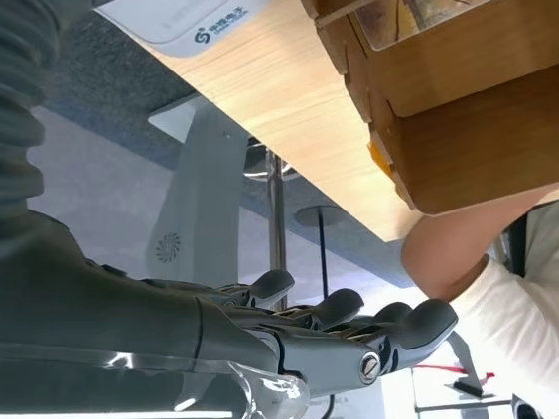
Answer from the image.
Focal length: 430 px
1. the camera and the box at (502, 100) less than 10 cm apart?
No
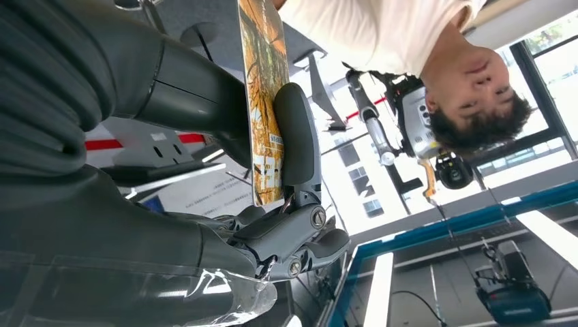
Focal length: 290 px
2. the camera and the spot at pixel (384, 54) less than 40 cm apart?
No
